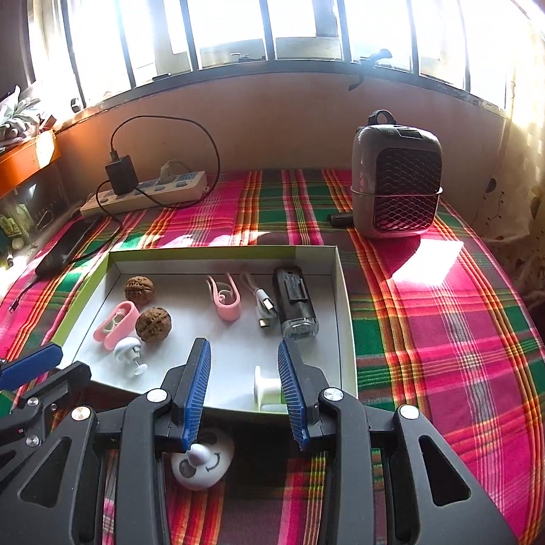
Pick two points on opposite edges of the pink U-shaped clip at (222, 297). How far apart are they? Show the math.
Actual size ≈ 2.3 cm
Opposite edges: (213, 301), (238, 292)
Size in the image = √((238 - 213)² + (301 - 292)²) = 27 px
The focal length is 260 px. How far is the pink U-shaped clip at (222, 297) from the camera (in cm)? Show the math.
Depth = focal length × actual size / size in the image = 260 × 2.3 / 27 = 22.1 cm
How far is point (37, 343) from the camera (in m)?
0.224
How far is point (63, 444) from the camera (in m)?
0.051
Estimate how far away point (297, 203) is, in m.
0.358
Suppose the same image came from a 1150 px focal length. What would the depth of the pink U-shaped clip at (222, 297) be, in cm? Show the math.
Depth = focal length × actual size / size in the image = 1150 × 2.3 / 27 = 98.0 cm
